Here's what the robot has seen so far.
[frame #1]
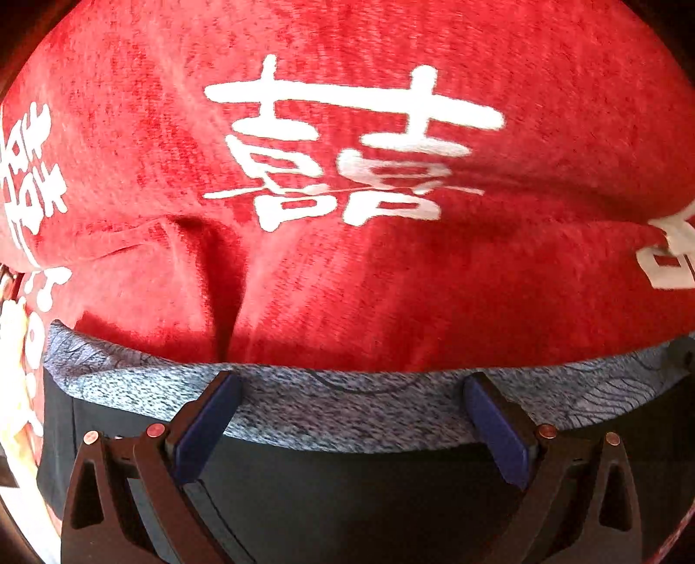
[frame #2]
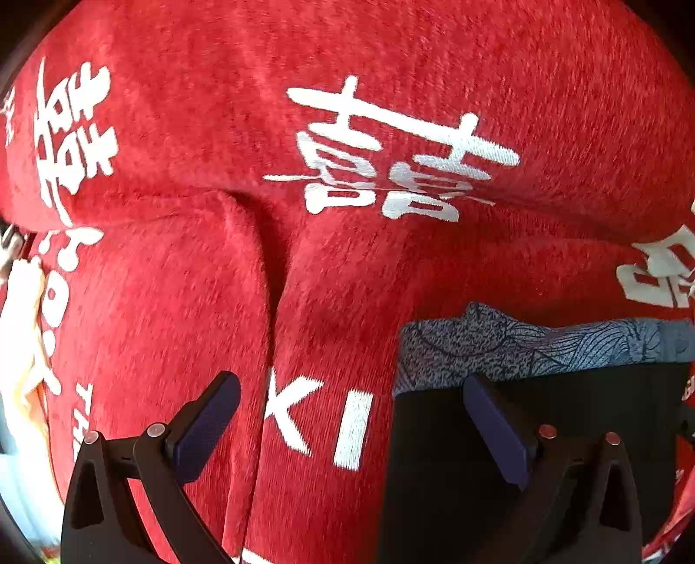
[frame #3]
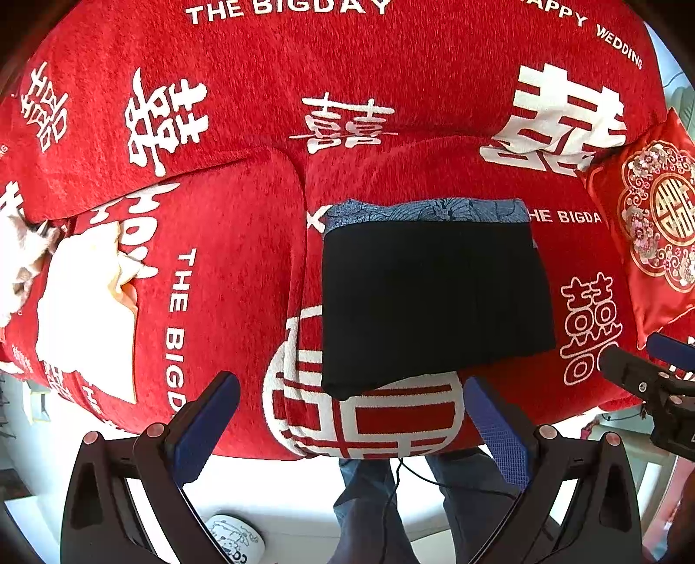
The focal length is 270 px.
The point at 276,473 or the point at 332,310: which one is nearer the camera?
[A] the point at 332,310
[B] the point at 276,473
A
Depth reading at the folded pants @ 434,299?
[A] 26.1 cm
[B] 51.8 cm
A
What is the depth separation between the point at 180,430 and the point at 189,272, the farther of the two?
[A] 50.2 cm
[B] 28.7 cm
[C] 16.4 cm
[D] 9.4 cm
B
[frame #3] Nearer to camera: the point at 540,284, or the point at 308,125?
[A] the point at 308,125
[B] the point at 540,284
B
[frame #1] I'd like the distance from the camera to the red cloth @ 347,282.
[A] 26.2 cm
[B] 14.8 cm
B
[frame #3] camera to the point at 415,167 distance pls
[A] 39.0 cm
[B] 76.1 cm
A
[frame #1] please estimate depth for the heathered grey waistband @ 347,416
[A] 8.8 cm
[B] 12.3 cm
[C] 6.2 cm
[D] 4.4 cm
B
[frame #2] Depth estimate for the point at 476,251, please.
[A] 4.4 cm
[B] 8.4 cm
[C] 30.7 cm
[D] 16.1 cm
D
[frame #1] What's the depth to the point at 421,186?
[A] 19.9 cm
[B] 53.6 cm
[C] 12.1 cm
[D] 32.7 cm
C
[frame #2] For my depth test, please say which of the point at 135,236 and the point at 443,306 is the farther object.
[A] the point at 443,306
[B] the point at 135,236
B
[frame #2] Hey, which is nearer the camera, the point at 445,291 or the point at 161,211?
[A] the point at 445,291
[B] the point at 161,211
A
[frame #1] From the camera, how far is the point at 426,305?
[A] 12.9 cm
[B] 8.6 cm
A
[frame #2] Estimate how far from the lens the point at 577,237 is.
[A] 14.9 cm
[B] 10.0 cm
A
